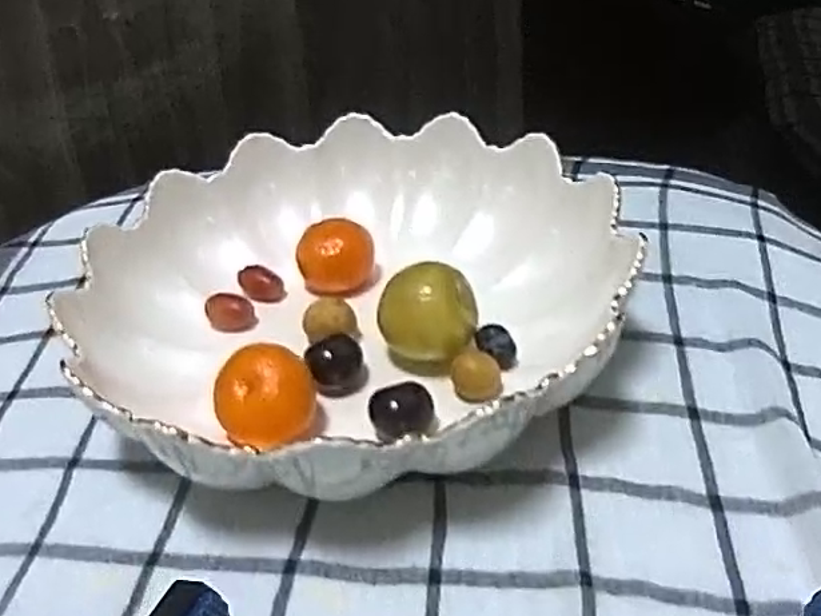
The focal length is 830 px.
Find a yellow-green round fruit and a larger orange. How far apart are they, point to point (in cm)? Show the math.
Yellow-green round fruit: at (425, 308), depth ≈ 37.6 cm
Larger orange: at (262, 385), depth ≈ 33.9 cm
Difference across the image ≈ 7.5 cm
Depth difference = 37.6 - 33.9 = 3.7 cm
Total distance = √(difference across the image² + depth difference²) = √(7.5² + 3.7²) = 8.4 cm
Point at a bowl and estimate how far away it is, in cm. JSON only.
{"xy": [543, 247], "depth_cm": 44.4}
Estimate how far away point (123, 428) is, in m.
0.311
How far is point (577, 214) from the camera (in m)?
0.428
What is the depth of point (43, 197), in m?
0.604
